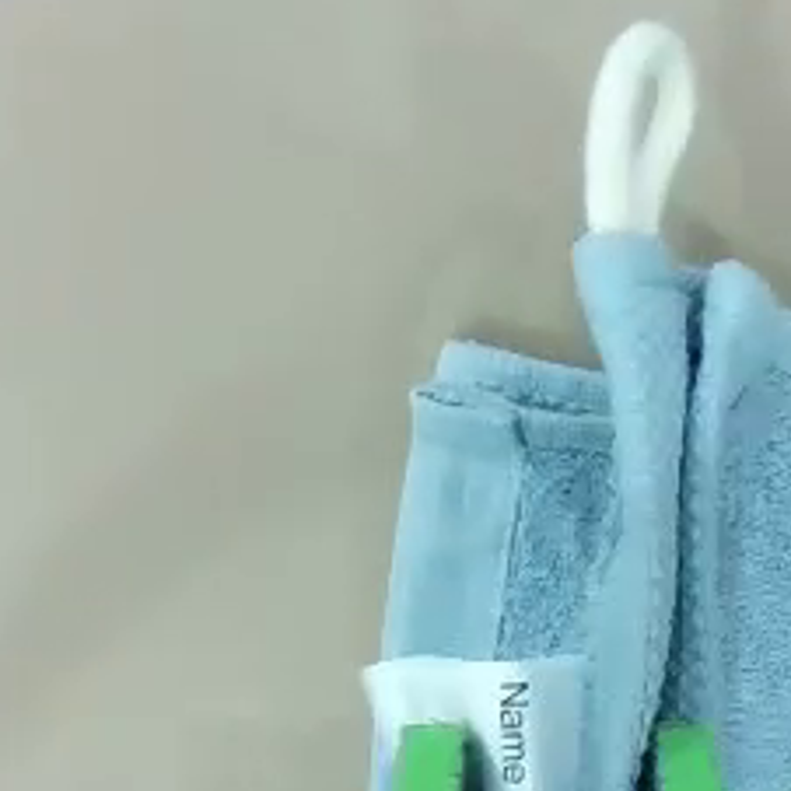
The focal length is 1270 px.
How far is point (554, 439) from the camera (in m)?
0.207
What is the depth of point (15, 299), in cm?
23.7
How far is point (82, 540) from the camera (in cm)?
24.2
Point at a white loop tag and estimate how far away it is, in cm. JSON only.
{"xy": [645, 68], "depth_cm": 18.9}
